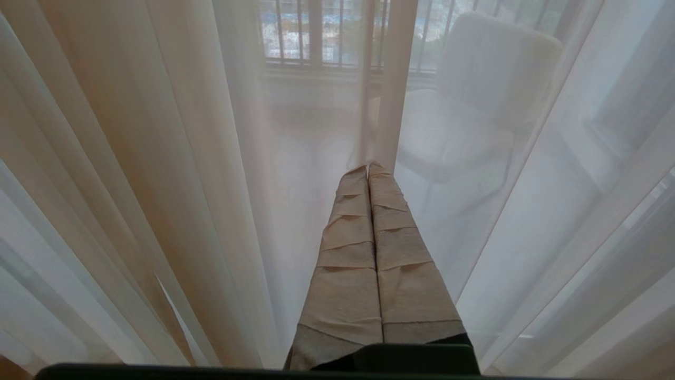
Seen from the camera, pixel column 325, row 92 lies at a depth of 33.8 centimeters.
